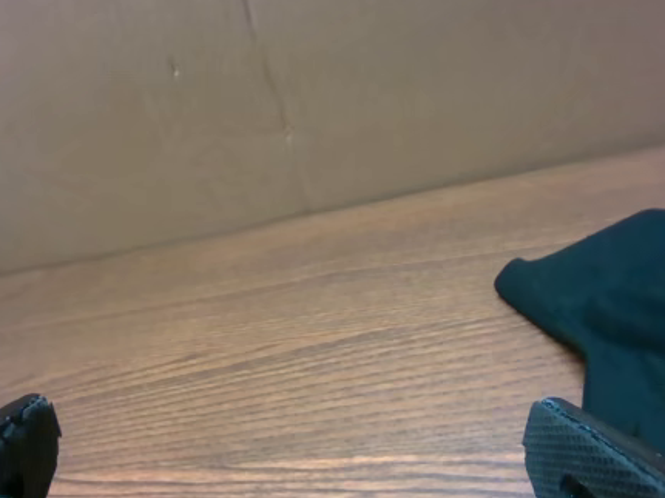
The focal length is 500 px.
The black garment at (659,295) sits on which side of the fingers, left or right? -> Right.
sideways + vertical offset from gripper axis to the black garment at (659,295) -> Right by 23.1 centimetres and down by 9.0 centimetres.
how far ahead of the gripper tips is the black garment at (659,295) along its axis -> 19.9 centimetres.
